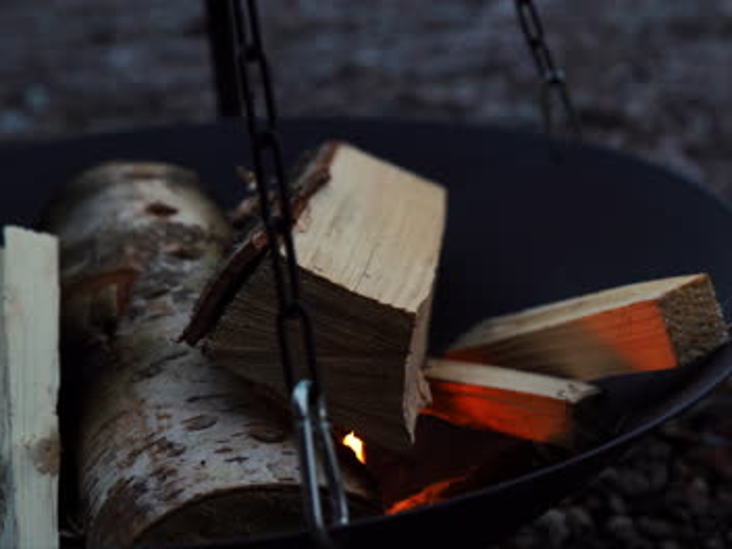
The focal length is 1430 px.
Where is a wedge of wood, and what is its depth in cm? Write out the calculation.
Pixel: (342, 292)
Edges: (333, 421), (371, 157)
Size in pixels = sqrt((371 - 333)^2 + (421 - 157)^2) = 267 px
Actual size ≈ 17.0 cm
Depth = focal length * actual size / size in pixels = 1430 * 17.0 / 267 = 91.0 cm
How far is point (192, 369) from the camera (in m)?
0.95
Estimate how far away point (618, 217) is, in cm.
118.8
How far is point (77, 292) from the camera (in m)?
1.06
